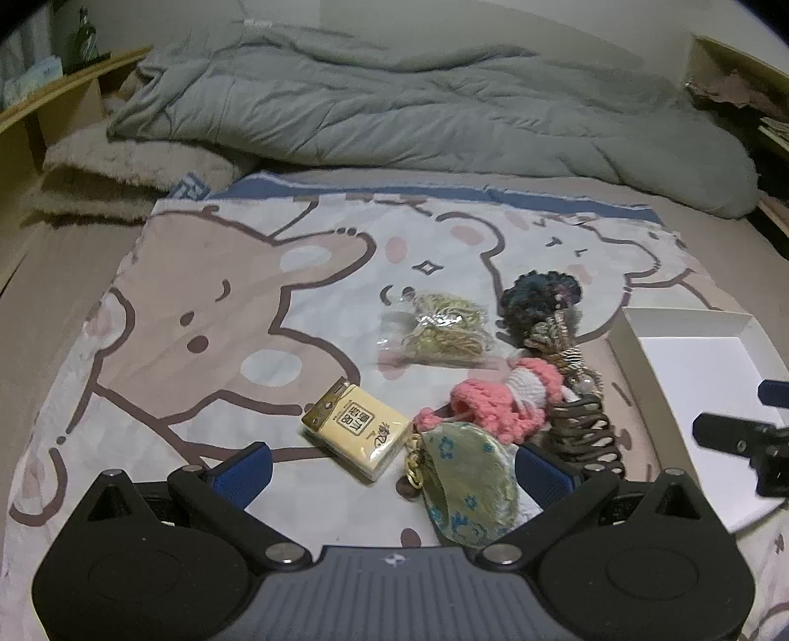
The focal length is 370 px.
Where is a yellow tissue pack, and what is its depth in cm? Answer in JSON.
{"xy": [356, 435], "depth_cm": 27.8}
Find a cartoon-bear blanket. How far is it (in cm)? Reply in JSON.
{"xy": [207, 276], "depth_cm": 42.0}
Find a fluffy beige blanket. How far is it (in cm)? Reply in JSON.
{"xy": [128, 167], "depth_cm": 45.0}
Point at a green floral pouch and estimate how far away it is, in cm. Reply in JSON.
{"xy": [468, 485], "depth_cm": 22.0}
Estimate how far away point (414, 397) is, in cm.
33.0
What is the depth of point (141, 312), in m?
0.367
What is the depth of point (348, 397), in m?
0.300
